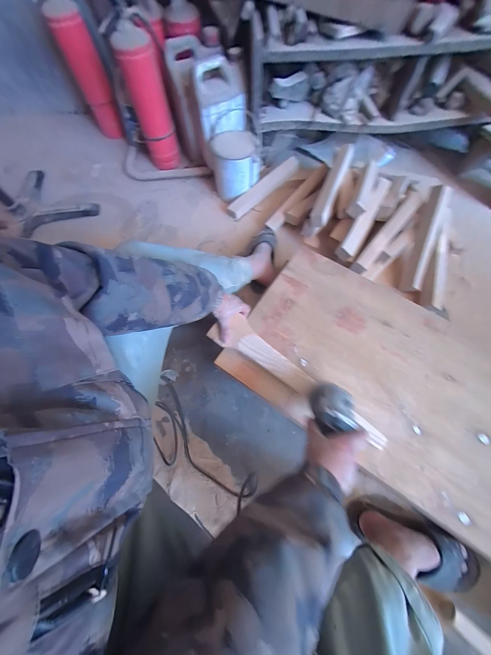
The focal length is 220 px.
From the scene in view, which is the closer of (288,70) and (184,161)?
(288,70)

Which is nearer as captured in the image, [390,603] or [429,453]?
[390,603]

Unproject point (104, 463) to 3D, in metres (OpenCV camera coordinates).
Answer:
(-0.098, 0.095, 0.155)

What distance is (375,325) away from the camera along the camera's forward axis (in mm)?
599

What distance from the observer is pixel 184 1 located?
697 mm

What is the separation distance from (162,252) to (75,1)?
3.378 ft

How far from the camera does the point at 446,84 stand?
0.77m

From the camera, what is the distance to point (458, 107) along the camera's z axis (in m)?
0.81

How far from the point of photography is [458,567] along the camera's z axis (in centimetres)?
46.4

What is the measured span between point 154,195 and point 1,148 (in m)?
0.84

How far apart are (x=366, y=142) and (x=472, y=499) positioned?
3.935 ft

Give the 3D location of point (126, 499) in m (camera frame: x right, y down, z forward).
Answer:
(-0.100, 0.143, 0.186)

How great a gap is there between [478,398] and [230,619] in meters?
0.65

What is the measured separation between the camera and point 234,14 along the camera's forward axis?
652mm

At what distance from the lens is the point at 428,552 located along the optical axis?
1.455ft

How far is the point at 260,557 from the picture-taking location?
22.4 centimetres

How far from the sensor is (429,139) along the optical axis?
0.91m

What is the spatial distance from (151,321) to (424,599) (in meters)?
0.62

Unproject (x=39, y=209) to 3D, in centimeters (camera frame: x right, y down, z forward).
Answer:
(-81.1, -46.2, 87.6)

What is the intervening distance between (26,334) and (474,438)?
793mm

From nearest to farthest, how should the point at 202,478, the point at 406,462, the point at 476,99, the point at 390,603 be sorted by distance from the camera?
1. the point at 390,603
2. the point at 406,462
3. the point at 202,478
4. the point at 476,99

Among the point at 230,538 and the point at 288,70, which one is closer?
the point at 230,538

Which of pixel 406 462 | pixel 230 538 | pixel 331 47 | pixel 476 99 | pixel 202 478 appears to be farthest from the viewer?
pixel 476 99
